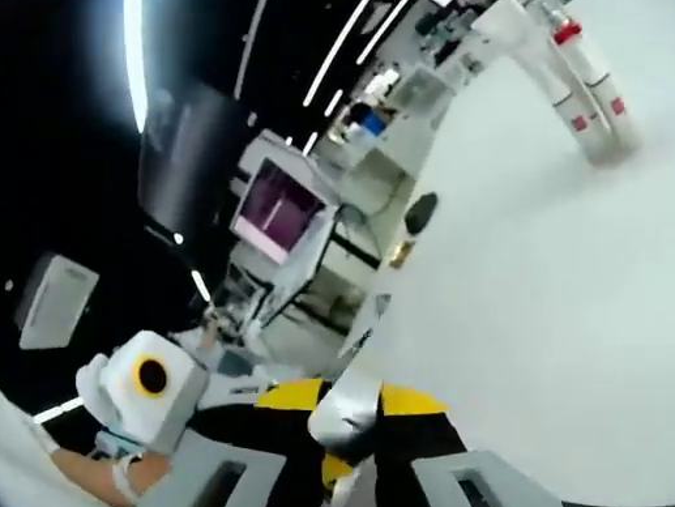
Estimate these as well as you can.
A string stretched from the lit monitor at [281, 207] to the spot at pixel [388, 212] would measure 110.4 in.
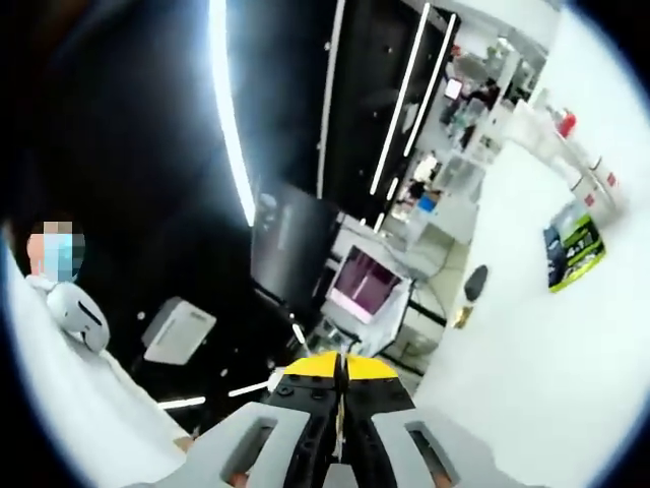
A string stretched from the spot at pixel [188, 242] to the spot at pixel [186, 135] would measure 47.2 in.
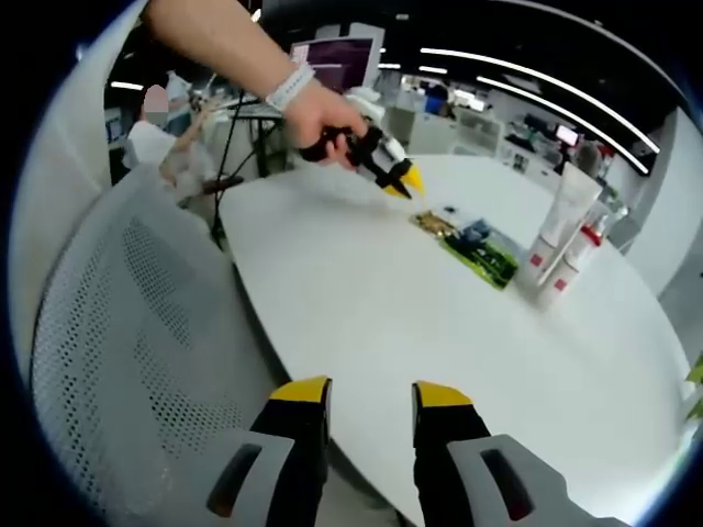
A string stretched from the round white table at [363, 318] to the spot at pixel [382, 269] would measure 3.0 in.
